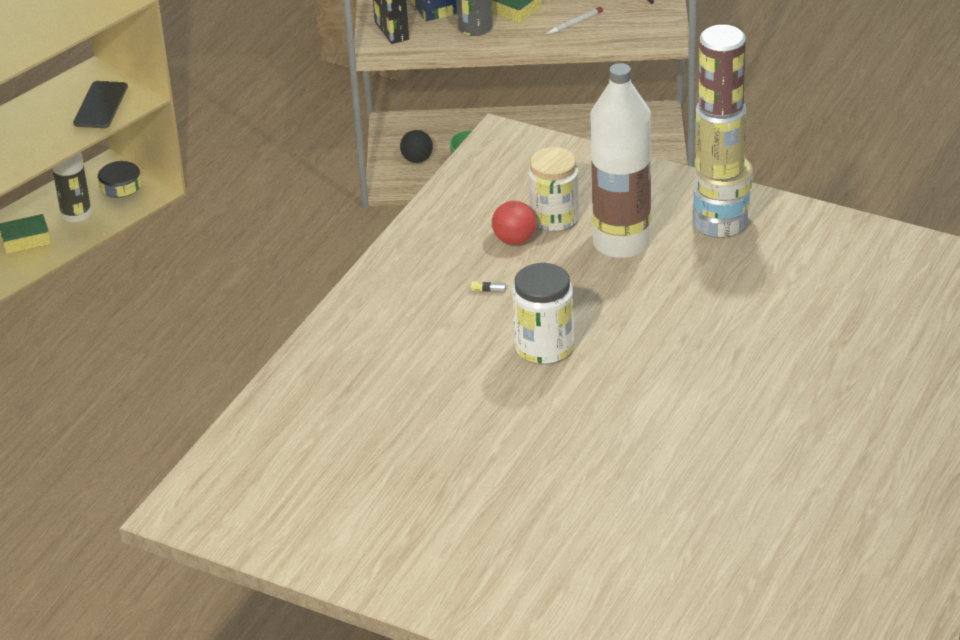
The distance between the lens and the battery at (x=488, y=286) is 3.78 meters.
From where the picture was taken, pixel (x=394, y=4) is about 4.80 meters away.
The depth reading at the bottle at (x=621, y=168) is 3.74 meters.
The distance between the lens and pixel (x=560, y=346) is 3.64 meters.
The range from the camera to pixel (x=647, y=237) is 3.84 meters.
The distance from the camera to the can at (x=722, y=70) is 3.69 meters.
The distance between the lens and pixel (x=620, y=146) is 3.71 meters.
